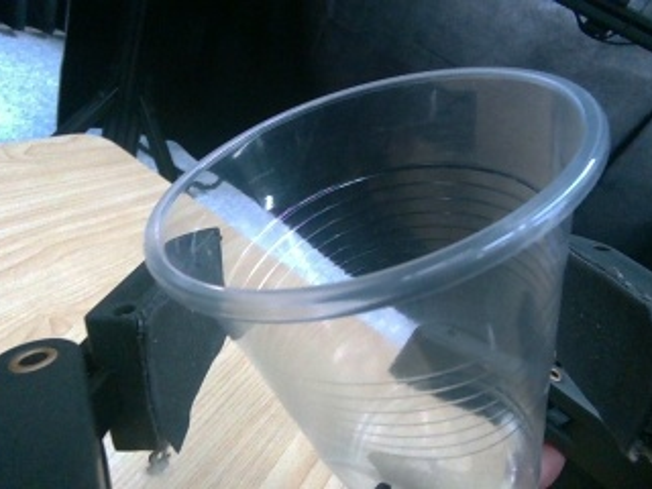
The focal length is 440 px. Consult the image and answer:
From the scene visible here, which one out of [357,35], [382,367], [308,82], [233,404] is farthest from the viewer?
[308,82]

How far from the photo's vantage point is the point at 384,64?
3.544 ft

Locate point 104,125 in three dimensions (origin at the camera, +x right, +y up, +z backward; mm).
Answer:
(-660, 357, -1339)

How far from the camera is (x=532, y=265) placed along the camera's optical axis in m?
0.06

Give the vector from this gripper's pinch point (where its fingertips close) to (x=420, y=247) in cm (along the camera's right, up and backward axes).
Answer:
(1.7, 0.7, -2.8)

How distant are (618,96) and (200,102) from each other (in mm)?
1088

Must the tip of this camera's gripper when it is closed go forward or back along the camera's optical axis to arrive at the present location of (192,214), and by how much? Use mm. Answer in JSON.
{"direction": "back", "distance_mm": 19}

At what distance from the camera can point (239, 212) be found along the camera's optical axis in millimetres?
115

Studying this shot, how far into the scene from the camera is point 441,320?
62 mm

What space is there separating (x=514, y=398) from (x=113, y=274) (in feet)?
1.00

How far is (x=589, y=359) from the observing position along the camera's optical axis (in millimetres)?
87

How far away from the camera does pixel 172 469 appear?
0.23m

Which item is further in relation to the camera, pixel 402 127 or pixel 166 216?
pixel 402 127

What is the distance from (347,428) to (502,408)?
0.03 m

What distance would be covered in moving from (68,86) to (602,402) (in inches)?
57.48

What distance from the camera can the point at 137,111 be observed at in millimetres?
1329

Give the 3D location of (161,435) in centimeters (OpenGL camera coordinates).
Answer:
(-2.8, -3.3, -7.7)

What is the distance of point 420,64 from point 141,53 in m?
0.77

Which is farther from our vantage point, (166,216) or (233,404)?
(233,404)

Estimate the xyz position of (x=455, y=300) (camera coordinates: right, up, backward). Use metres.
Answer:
(0.018, -0.008, -0.060)

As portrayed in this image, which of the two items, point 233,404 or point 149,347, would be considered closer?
point 149,347

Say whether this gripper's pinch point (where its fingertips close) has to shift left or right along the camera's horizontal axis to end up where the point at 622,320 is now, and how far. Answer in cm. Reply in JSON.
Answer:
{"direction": "right", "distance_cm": 4.0}

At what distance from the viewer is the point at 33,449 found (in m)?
0.05

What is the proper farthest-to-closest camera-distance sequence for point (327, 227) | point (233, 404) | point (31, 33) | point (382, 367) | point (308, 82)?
1. point (31, 33)
2. point (308, 82)
3. point (233, 404)
4. point (327, 227)
5. point (382, 367)

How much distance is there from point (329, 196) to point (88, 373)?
86 mm

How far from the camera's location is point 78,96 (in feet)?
4.17

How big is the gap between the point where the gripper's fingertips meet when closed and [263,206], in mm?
39
